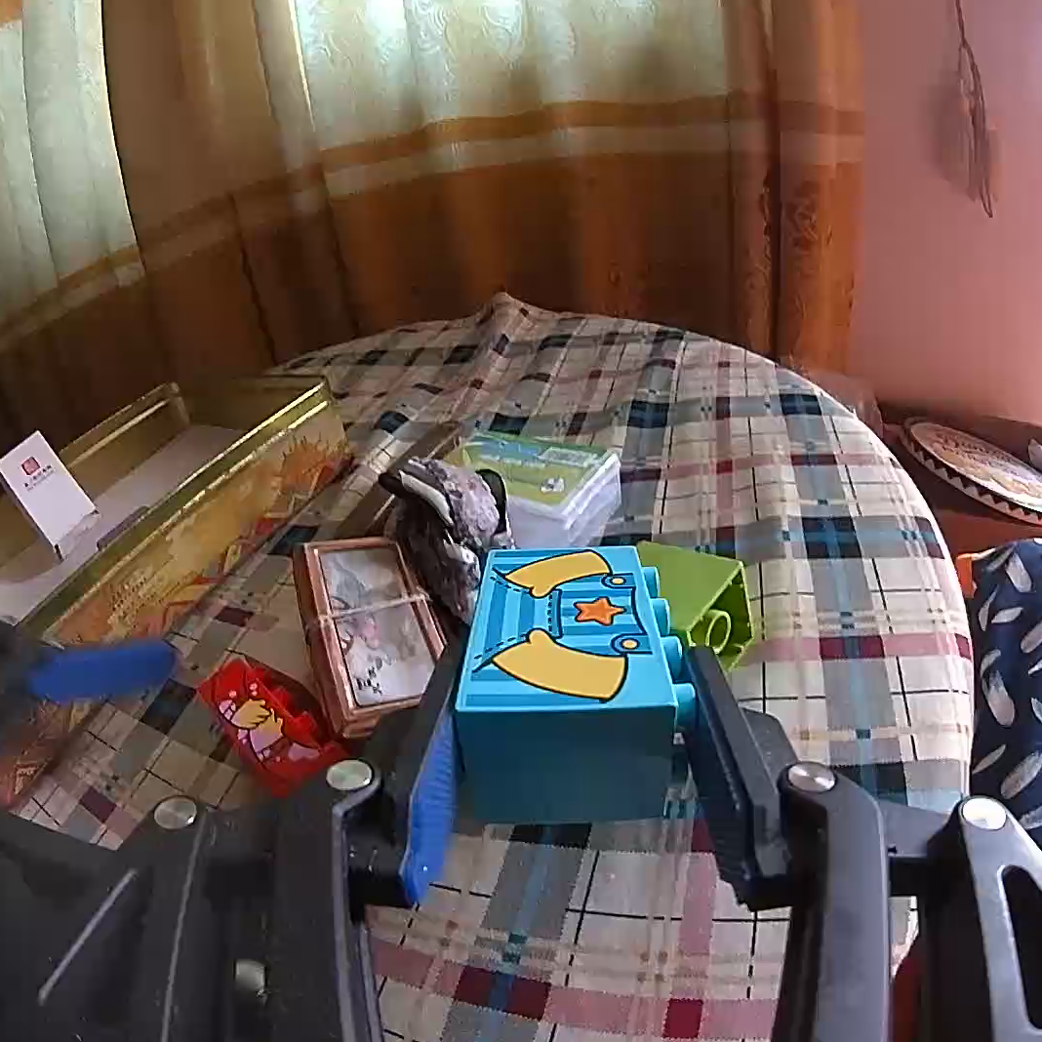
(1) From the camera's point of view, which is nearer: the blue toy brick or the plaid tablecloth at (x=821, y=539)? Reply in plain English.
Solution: Comparing how far the blue toy brick and the plaid tablecloth are from the camera, the nearer is the blue toy brick.
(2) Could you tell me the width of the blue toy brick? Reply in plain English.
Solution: Measured across, the blue toy brick comes to 1.5 in.
